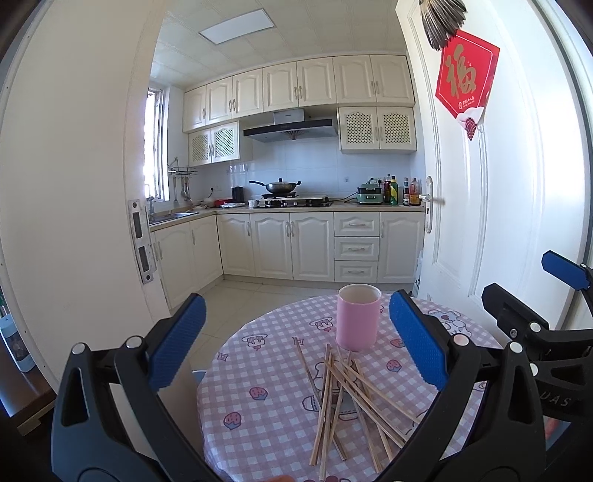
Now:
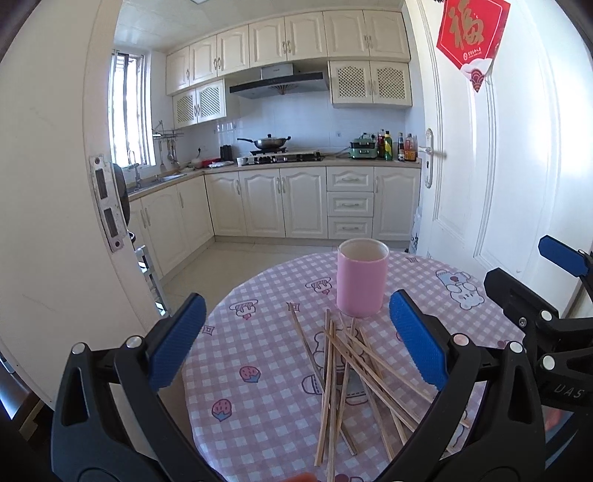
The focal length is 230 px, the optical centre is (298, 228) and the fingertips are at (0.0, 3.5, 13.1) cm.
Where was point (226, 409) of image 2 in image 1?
[236, 420]
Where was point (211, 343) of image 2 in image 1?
[225, 367]
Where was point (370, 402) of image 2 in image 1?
[360, 418]
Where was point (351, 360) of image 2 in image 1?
[345, 385]
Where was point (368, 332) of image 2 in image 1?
[362, 363]
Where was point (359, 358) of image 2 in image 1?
[353, 383]
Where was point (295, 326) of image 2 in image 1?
[299, 356]
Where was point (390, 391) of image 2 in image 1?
[378, 410]
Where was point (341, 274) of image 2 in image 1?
[340, 314]
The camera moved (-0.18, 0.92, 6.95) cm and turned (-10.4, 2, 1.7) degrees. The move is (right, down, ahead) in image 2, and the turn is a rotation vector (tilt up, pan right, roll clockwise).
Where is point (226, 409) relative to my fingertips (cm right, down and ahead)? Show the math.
In image 1: (236, 420)
Lens distortion: too large to triangulate
Depth by eye ≈ 20.2 cm
Right of the camera ≈ -8.7 cm
Down from the camera ≈ 21.9 cm
From the fingertips = (right, down, depth) - fingertips = (-8.7, 21.9, 20.2) - (0.0, 3.5, 13.1) = (-8.7, 18.4, 7.1) cm
If I closed now, would that point be between the fingertips? no
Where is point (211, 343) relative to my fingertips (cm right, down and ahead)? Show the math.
In image 1: (225, 367)
Lens distortion: too large to triangulate
Depth by eye ≈ 30.6 cm
Right of the camera ≈ -13.5 cm
Down from the camera ≈ 17.9 cm
From the fingertips = (right, down, depth) - fingertips = (-13.5, 17.9, 30.6) - (0.0, 3.5, 13.1) = (-13.5, 14.4, 17.5) cm
If I closed now, would that point be between the fingertips? no
